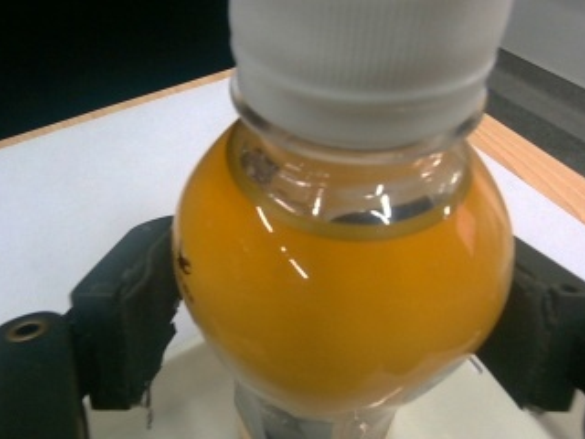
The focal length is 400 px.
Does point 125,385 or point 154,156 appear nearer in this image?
point 125,385

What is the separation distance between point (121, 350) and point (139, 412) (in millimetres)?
115

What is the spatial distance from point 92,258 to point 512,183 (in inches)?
10.25

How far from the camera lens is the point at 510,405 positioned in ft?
0.551

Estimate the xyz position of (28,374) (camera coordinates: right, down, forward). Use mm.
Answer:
(-37, 22, 54)

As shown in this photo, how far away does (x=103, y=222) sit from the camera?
234 millimetres

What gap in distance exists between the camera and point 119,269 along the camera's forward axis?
0.239 ft

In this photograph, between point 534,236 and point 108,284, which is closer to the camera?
point 108,284

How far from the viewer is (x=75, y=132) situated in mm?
288

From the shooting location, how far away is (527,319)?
74mm

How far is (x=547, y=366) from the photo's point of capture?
0.072m

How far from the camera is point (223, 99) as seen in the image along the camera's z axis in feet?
1.034

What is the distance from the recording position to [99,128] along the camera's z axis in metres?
0.290

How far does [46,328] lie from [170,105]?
27.5cm

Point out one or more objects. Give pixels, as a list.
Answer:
- white ribbed cap (368,70)

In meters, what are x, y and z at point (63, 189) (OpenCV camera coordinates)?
(-0.148, -0.019, 0.251)

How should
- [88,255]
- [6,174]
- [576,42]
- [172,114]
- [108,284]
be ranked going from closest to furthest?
[108,284] < [88,255] < [6,174] < [172,114] < [576,42]

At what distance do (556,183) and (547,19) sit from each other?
147.8cm
